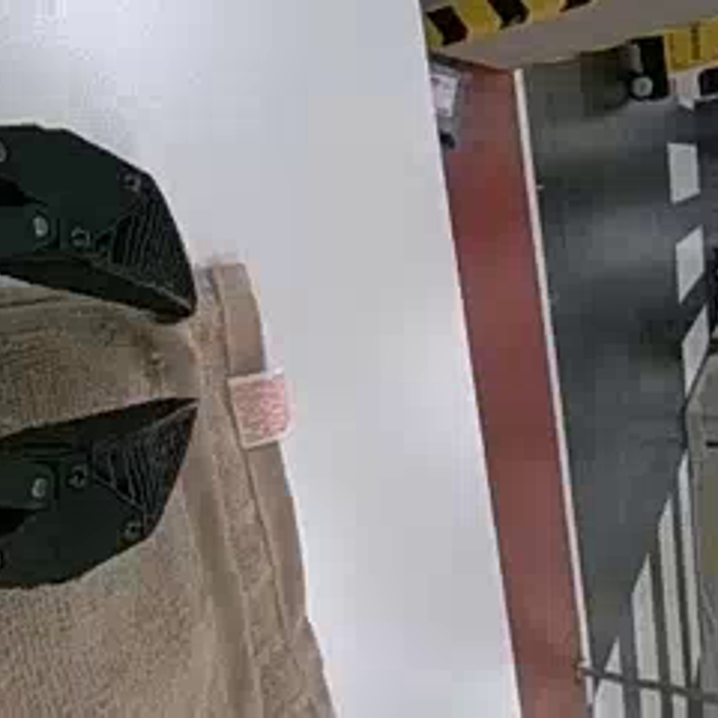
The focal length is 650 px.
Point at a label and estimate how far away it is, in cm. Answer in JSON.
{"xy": [261, 408], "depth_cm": 24.4}
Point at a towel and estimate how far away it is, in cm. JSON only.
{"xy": [52, 641], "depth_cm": 18.3}
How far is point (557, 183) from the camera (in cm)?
315.6
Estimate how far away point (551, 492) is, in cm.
293.0
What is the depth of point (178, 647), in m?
0.218
